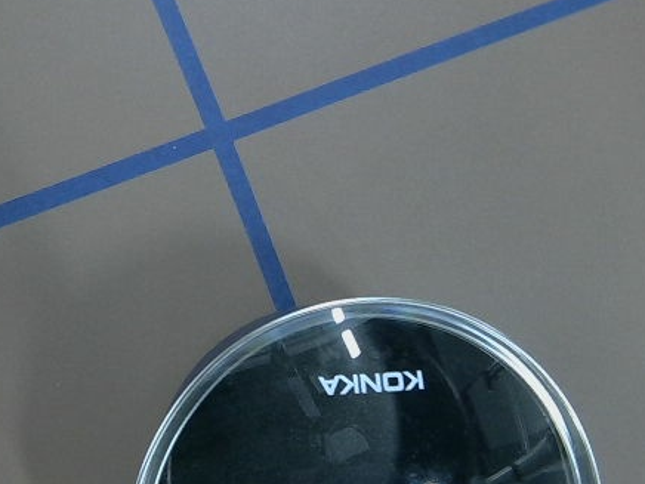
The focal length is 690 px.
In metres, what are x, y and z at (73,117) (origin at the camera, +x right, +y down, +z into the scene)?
(-0.115, -0.058, 0.312)

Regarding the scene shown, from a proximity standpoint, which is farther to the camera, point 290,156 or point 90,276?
point 290,156

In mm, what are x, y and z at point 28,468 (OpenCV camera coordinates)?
(-135, 104, 303)

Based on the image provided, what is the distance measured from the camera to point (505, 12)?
35.7 centimetres

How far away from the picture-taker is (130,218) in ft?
1.04

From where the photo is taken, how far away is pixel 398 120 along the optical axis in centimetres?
34.5

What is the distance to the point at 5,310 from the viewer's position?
11.93 inches

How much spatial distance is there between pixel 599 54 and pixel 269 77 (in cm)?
17.1

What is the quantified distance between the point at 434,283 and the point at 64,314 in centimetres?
17.9

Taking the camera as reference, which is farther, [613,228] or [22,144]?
[613,228]

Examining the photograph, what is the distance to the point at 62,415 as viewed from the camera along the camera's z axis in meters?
0.31

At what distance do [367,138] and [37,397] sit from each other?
7.83 inches

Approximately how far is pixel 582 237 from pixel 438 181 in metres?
0.08

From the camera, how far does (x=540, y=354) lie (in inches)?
14.04

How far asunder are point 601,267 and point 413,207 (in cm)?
10.4

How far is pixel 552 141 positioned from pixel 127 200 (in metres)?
0.21

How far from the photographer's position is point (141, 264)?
31.7cm

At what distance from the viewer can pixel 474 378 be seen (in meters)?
0.28

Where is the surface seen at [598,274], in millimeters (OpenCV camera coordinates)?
(141, 17, 364)

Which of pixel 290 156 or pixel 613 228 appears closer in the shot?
pixel 290 156

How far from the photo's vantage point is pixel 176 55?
32.3 centimetres
